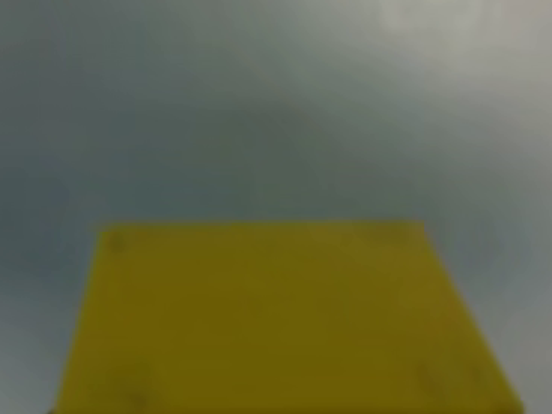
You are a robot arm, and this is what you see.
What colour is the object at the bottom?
Dark yellow
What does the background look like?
A plain, blurry grey surface
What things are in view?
A blurry yellow block-like object on a grey surface
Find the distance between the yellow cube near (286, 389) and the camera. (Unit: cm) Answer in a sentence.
I'd say 8.5 cm.
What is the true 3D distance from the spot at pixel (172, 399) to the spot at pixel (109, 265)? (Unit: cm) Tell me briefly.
About 2.7 cm apart.
